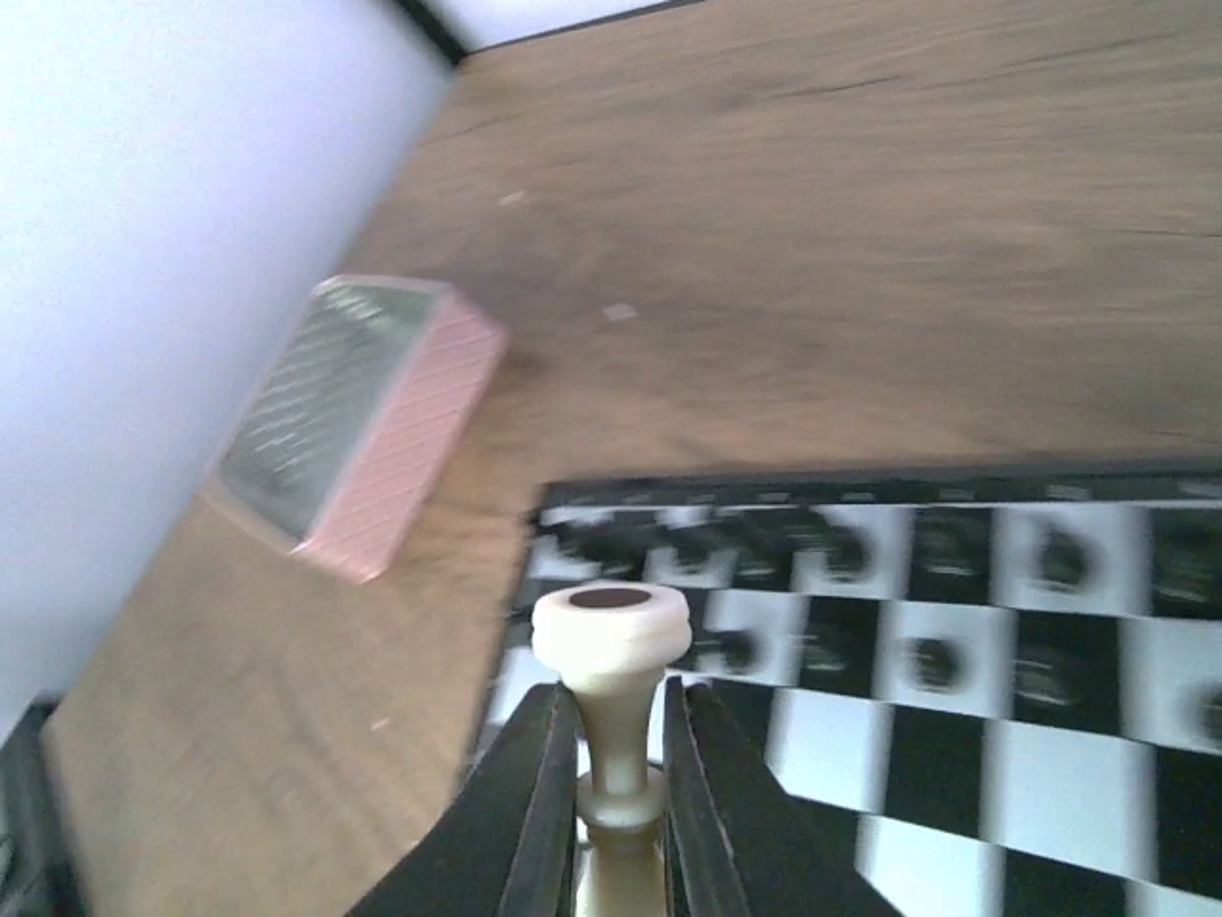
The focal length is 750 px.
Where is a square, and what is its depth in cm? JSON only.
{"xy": [1066, 797], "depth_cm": 18.8}
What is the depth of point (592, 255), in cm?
44.5
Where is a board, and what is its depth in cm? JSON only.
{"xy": [969, 660], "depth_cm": 21.5}
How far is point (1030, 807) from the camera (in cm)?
19.1
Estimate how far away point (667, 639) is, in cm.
8.3
